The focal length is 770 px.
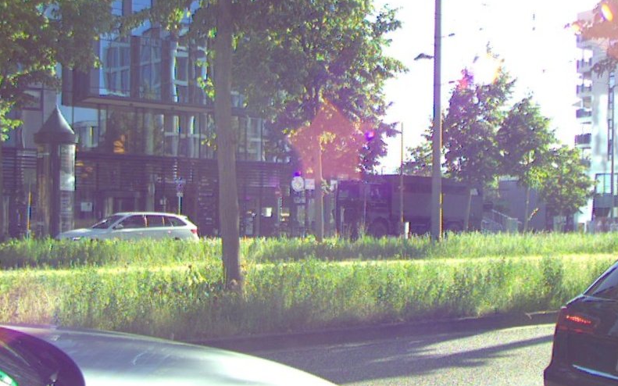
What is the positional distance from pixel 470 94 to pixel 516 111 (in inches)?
698

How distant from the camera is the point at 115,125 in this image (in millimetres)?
52284

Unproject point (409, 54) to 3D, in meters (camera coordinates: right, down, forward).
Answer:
(3.52, -4.79, 28.35)

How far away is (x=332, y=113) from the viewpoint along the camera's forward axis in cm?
2424

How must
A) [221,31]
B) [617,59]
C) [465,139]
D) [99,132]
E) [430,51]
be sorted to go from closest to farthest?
[221,31]
[617,59]
[430,51]
[465,139]
[99,132]

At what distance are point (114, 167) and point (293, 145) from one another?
65.3ft

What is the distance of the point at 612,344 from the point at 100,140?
2167 inches

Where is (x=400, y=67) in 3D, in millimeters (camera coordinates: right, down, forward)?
(2757, -3722, 24405)

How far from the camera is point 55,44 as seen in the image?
1835 centimetres

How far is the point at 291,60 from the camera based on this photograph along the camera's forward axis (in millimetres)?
21862

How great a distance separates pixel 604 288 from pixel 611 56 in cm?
1196

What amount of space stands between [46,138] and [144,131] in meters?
20.1

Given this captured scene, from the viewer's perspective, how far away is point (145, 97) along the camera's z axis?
151 feet

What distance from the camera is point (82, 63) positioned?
20.6 metres

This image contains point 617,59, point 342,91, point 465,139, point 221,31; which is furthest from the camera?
point 465,139

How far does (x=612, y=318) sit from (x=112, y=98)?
145 feet

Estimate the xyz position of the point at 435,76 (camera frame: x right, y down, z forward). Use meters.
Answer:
(4.30, -3.91, 27.61)

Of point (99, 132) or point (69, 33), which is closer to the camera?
point (69, 33)

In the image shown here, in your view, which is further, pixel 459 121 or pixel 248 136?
pixel 248 136

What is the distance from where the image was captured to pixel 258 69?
2106 centimetres

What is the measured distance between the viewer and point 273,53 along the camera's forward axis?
22.1 meters

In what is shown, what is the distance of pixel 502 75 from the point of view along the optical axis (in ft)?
151

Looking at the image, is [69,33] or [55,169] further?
[55,169]
